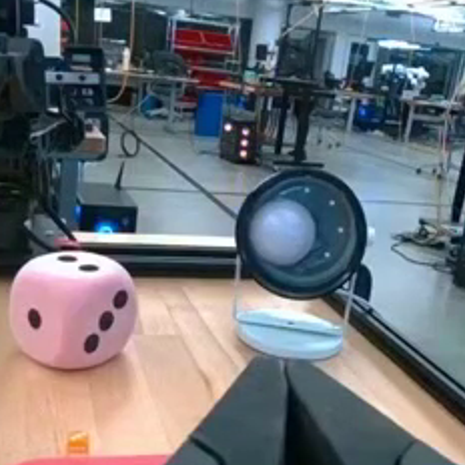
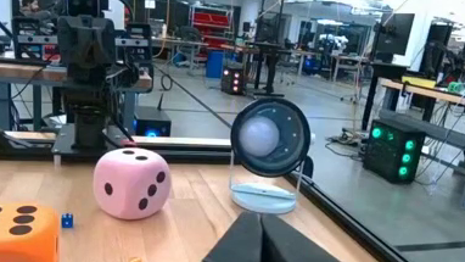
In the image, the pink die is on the left.
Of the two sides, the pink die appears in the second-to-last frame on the left.
